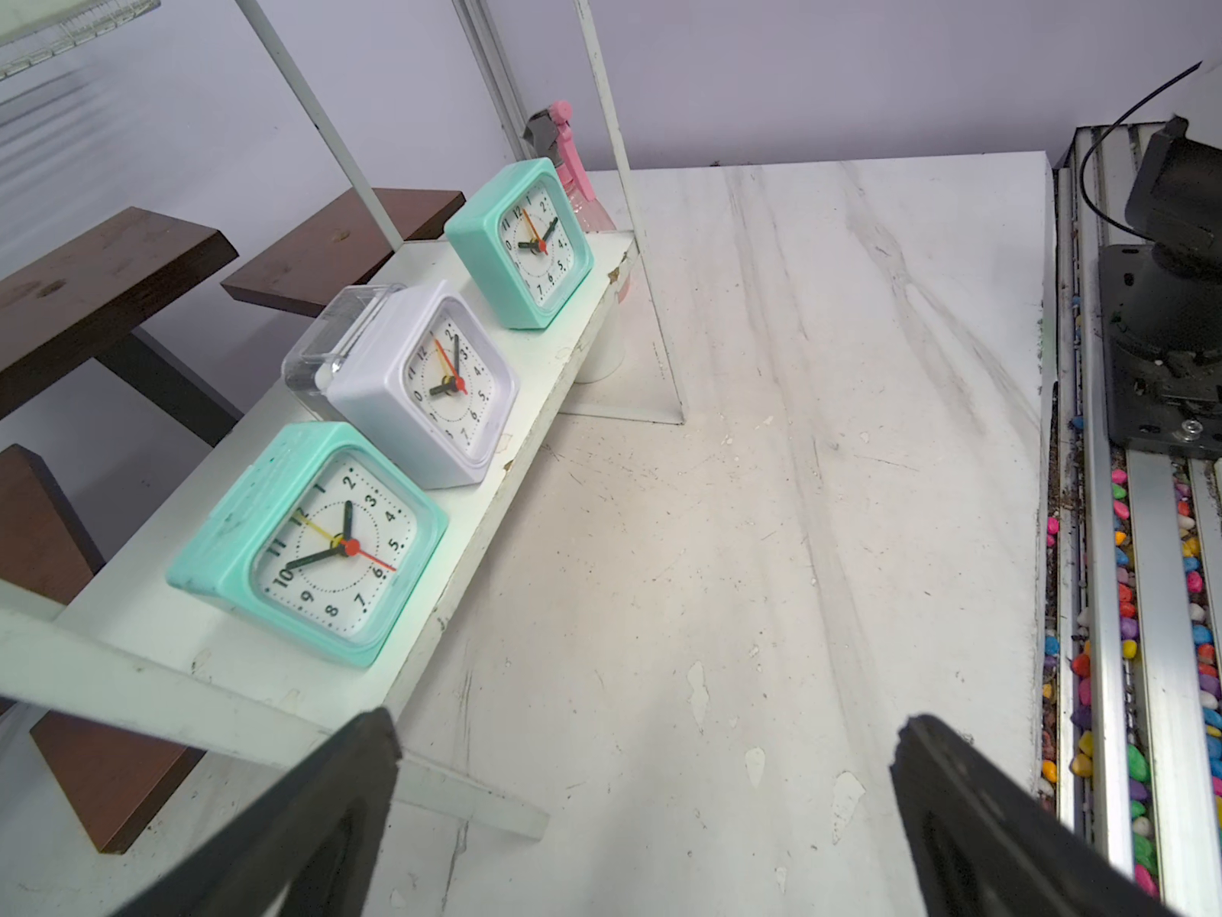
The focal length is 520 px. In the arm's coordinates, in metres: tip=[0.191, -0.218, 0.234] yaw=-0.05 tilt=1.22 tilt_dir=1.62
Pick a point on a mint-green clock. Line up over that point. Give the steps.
Mint-green clock: at (514, 234)
Where the gripper would land: (766, 874)
Gap right in the image ~ -0.071 m
Gap up in the image ~ 0.221 m
Image right, in the arm's axes = (cos(yaw), sin(yaw)) = (cos(-0.05), sin(-0.05)) = (0.999, -0.050)
Image up, in the arm's axes = (-sin(yaw), cos(yaw)) = (0.050, 0.999)
Move = gap right * image right + gap up * image up = -0.071 * (0.999, -0.050) + 0.221 * (0.050, 0.999) = (-0.060, 0.224) m
Goal = tip + move = (0.191, -0.218) + (-0.060, 0.224) = (0.131, 0.006) m
Distance to move = sqrt((-0.060)**2 + 0.224**2) = 0.232 m
Already lined up (within 0.02 m)? 0.232 >= 0.02, so no
